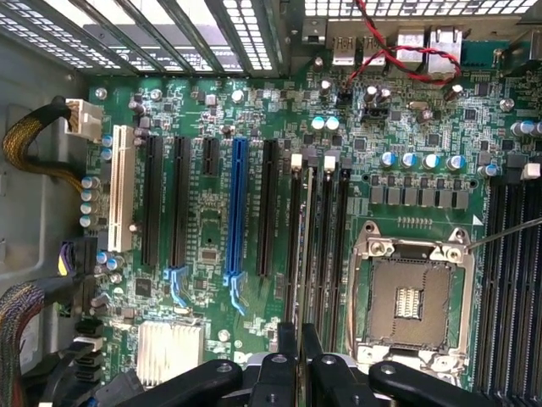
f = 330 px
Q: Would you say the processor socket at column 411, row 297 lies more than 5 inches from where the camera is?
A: yes
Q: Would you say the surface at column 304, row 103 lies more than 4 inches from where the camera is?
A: yes
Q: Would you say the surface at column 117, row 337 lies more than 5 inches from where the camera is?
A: yes
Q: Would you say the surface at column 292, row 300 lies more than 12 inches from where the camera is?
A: no
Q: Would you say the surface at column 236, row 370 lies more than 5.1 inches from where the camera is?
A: no
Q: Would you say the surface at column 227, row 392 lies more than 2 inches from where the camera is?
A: yes
